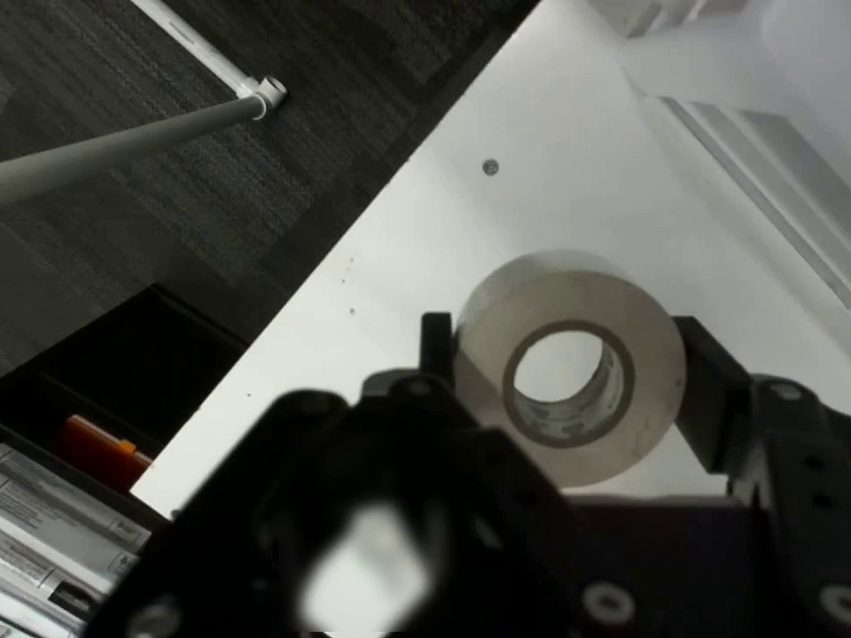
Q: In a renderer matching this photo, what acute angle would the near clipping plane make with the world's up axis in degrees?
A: 68
